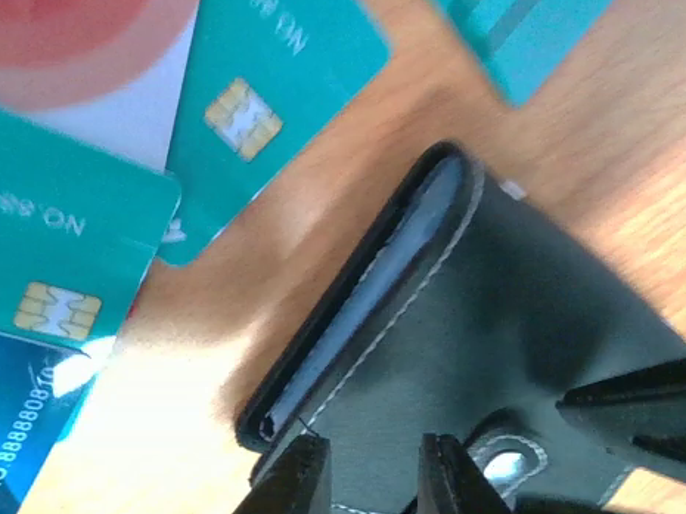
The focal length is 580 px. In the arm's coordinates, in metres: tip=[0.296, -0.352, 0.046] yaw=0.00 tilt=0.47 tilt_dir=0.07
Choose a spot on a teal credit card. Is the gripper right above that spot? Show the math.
Teal credit card: at (285, 43)
Spot straight below the gripper: (338, 411)
Offset right in the picture ≈ -0.003 m
Offset up in the picture ≈ 0.064 m
Picture right, in the arm's axes = (cos(yaw), sin(yaw)) = (cos(0.00), sin(0.00)) = (1.000, 0.000)
Picture up, in the arm's axes = (-sin(yaw), cos(yaw)) = (0.000, 1.000)
Move = offset right * picture right + offset up * picture up = -0.003 * (1.000, 0.000) + 0.064 * (0.000, 1.000) = (-0.003, 0.064) m
Target = tip + move = (0.296, -0.352) + (-0.003, 0.064) = (0.293, -0.288) m
Length of the move = sqrt((-0.003)^2 + 0.064^2) = 0.064 m
Lined up (within 0.02 m)? 0.064 >= 0.02, so no
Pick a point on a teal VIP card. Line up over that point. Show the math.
Teal VIP card: at (37, 228)
Spot straight below the gripper: (338, 411)
Offset right in the picture ≈ -0.043 m
Offset up in the picture ≈ 0.039 m
Picture right, in the arm's axes = (cos(yaw), sin(yaw)) = (cos(0.00), sin(0.00)) = (1.000, 0.000)
Picture up, in the arm's axes = (-sin(yaw), cos(yaw)) = (0.000, 1.000)
Move = offset right * picture right + offset up * picture up = -0.043 * (1.000, 0.000) + 0.039 * (0.000, 1.000) = (-0.043, 0.039) m
Target = tip + move = (0.296, -0.352) + (-0.043, 0.039) = (0.253, -0.313) m
Length of the move = sqrt((-0.043)^2 + 0.039^2) = 0.058 m
Lined up already (within 0.02 m)? 0.058 >= 0.02, so no
